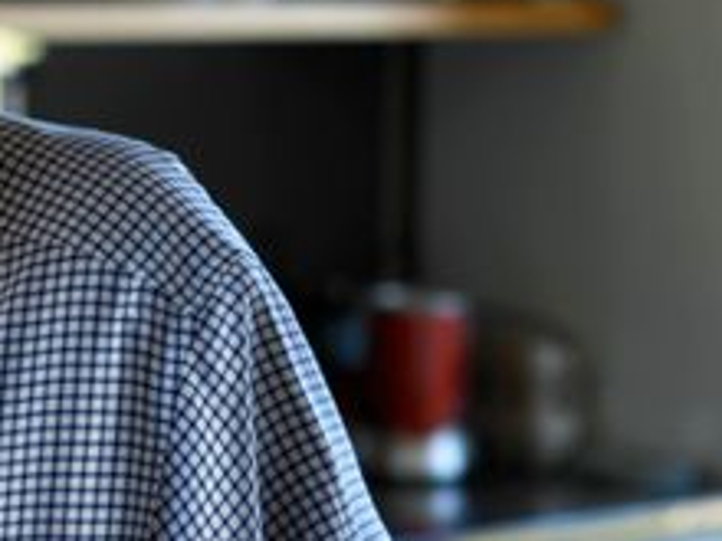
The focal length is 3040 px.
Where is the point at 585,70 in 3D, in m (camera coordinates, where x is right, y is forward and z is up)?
(0.29, 3.97, 0.26)

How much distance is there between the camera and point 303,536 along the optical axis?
1.37m

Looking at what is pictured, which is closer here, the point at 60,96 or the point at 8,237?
the point at 8,237

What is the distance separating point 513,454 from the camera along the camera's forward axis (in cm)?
387

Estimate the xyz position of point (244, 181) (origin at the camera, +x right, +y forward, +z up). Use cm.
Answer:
(-15, 401, 12)

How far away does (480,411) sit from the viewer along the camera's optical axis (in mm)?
3931

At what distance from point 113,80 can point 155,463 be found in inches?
97.8

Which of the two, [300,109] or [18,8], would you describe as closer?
[18,8]

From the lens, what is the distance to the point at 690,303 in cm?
386

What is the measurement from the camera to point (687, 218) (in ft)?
12.7

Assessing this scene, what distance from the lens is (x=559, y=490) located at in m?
3.71

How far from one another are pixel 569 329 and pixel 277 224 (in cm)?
41

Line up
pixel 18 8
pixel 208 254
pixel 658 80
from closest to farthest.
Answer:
pixel 208 254
pixel 18 8
pixel 658 80

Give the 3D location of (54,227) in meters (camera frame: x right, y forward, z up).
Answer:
(-0.14, 1.40, 0.02)

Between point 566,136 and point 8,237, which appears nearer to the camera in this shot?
point 8,237

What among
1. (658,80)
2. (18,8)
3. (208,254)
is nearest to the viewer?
(208,254)

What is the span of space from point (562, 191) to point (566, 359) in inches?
9.0

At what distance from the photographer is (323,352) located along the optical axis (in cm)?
385

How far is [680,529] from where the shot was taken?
360cm

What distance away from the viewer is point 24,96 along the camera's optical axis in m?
3.53

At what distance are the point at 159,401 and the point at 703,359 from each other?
2.54 metres

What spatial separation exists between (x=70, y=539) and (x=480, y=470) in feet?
8.25

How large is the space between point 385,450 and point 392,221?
0.54 metres
